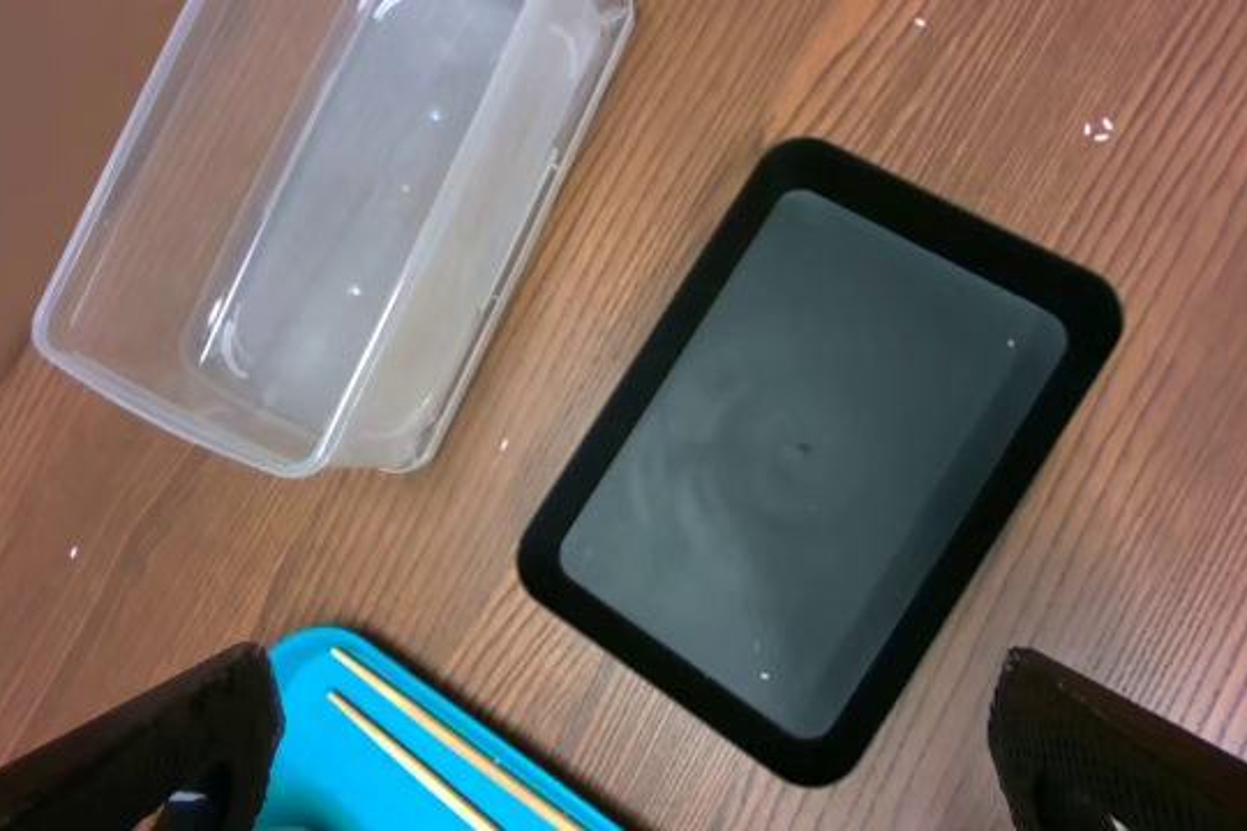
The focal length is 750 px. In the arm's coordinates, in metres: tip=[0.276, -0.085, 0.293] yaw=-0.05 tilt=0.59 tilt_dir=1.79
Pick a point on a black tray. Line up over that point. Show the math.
Black tray: pixel (779, 538)
Where the gripper would land: (736, 558)
Error right in the picture ≈ 0.022 m
Error up in the picture ≈ 0.010 m
Picture right, in the arm's axes = (cos(yaw), sin(yaw)) = (cos(-0.05), sin(-0.05)) = (0.999, -0.050)
Picture up, in the arm's axes = (-sin(yaw), cos(yaw)) = (0.050, 0.999)
Move = error right × picture right + error up × picture up = 0.022 × (0.999, -0.050) + 0.010 × (0.050, 0.999) = (0.022, 0.009) m
New position = tip + move = (0.276, -0.085) + (0.022, 0.009) = (0.298, -0.076) m
Distance to move = √(0.022² + 0.009²) = 0.024 m
Lined up already (within 0.02 m)? 0.024 ≥ 0.02, so no
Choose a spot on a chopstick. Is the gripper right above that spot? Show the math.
Chopstick: pixel (456, 742)
Where the gripper would land: (736, 558)
Error right in the picture ≈ -0.149 m
Error up in the picture ≈ -0.099 m
Picture right, in the arm's axes = (cos(yaw), sin(yaw)) = (cos(-0.05), sin(-0.05)) = (0.999, -0.050)
Picture up, in the arm's axes = (-sin(yaw), cos(yaw)) = (0.050, 0.999)
Move = error right × picture right + error up × picture up = -0.149 × (0.999, -0.050) + (-0.099) × (0.050, 0.999) = (-0.154, -0.091) m
New position = tip + move = (0.276, -0.085) + (-0.154, -0.091) = (0.122, -0.176) m
Distance to move = √((-0.154)² + (-0.091)²) = 0.179 m
Lined up (within 0.02 m)? 0.179 ≥ 0.02, so no
